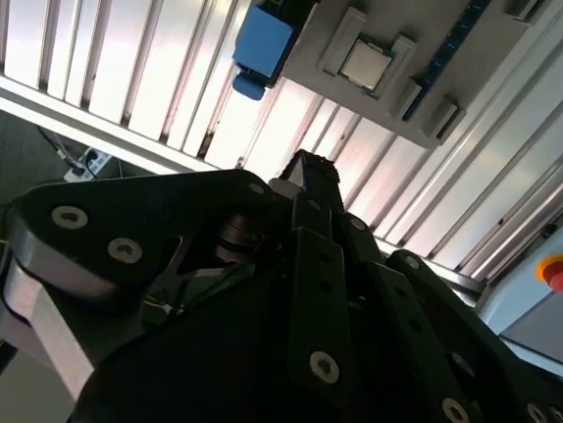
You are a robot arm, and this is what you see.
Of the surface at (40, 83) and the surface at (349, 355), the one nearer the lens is the surface at (349, 355).
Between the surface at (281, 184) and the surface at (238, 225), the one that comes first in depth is the surface at (238, 225).
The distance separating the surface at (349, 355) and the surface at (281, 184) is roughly 81 mm.
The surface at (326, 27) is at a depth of 312 mm.
